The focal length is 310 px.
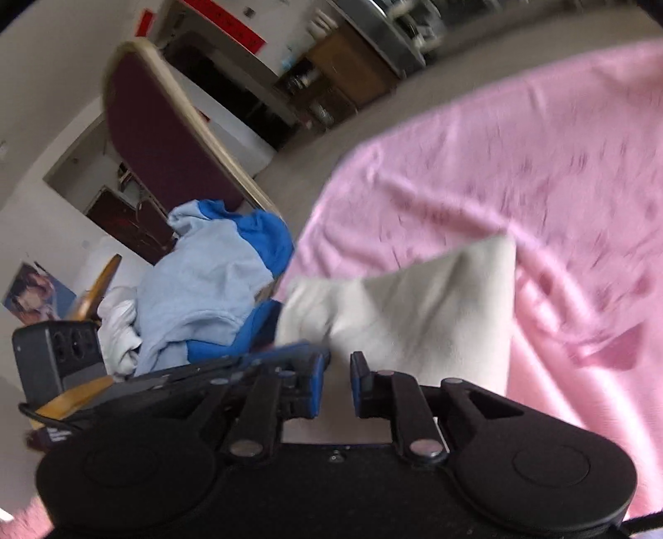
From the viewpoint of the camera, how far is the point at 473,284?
17.2 centimetres

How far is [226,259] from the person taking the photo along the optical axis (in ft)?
1.317

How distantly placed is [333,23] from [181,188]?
1954mm

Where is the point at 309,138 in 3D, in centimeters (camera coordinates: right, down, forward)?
(-26.8, -142.9, 272.7)

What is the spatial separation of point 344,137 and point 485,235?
2.025 m

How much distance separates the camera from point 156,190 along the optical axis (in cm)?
61.8

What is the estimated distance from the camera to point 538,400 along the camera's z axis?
0.405 feet

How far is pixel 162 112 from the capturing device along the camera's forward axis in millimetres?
409

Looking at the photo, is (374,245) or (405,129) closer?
(374,245)

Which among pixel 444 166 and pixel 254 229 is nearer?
pixel 444 166

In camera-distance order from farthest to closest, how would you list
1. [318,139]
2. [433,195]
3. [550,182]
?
1. [318,139]
2. [433,195]
3. [550,182]

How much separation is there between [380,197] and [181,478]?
35.2 cm

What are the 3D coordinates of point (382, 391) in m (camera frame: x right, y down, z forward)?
(0.015, 0.034, 0.095)

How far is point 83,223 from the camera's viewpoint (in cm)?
266.6

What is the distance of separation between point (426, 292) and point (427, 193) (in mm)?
141

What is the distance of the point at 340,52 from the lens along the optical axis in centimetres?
165.5

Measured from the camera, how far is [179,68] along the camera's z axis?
107.66 inches

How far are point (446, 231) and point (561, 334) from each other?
5.32 inches

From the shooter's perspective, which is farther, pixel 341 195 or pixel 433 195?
pixel 341 195

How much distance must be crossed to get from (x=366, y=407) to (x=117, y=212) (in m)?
5.918

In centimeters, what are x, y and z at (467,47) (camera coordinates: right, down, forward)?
(89.0, -163.4, 148.4)

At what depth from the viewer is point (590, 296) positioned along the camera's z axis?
0.132 meters

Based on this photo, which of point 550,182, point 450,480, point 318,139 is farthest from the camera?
point 318,139
